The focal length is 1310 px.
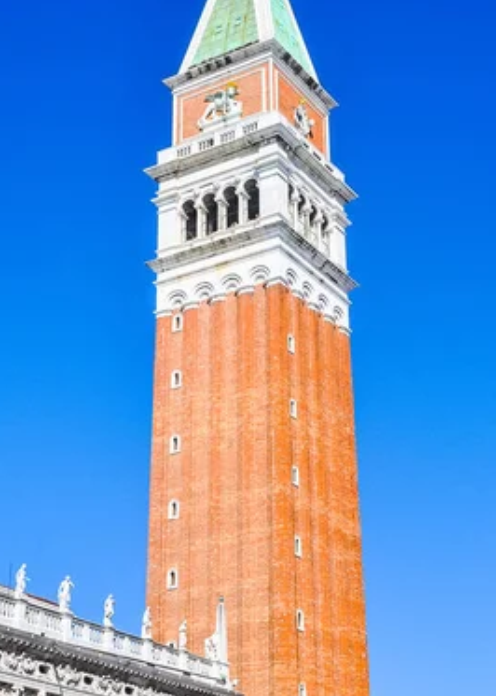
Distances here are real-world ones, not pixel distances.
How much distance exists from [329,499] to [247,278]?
41.4 ft

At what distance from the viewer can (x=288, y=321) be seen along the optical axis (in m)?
70.2

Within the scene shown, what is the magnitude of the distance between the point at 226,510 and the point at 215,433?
4.41m

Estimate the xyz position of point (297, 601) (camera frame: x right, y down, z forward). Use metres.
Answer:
(2.43, 12.44, 64.45)

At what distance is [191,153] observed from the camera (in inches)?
2966

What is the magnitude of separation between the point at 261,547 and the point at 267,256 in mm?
15919

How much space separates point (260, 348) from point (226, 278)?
5.00 metres

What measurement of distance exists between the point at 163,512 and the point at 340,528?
9550 millimetres

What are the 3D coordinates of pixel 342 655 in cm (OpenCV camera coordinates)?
(483, 1577, 6734)

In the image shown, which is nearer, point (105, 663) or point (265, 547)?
point (105, 663)

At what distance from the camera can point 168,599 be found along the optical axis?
6652 cm

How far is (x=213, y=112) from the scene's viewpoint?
7699 cm

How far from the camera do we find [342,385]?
7492cm

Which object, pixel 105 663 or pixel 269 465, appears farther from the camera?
pixel 269 465

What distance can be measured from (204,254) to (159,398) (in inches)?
328

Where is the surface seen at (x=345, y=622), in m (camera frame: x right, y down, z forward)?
(5.11, 14.31, 68.57)

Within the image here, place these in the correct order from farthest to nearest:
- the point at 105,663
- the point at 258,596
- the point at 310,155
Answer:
the point at 310,155
the point at 258,596
the point at 105,663

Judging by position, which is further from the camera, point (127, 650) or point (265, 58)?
point (265, 58)

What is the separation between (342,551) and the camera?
6997 cm

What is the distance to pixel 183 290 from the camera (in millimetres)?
73318

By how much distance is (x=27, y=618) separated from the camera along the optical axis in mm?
44033

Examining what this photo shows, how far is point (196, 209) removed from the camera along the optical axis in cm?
7463

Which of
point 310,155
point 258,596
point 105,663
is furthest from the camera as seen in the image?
point 310,155
